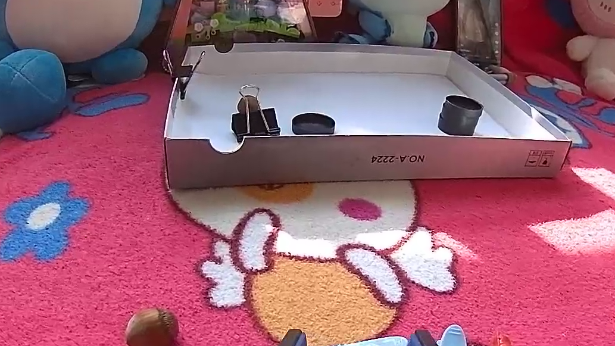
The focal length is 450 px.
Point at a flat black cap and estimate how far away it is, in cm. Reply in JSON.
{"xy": [313, 124], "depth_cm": 33.8}
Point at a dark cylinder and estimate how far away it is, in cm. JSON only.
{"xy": [460, 114], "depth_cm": 36.1}
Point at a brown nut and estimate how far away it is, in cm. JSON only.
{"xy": [150, 330], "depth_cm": 16.5}
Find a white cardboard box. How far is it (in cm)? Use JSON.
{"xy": [364, 159], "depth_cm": 28.4}
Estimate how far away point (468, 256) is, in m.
0.251
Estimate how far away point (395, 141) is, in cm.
28.2
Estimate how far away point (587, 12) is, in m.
0.553
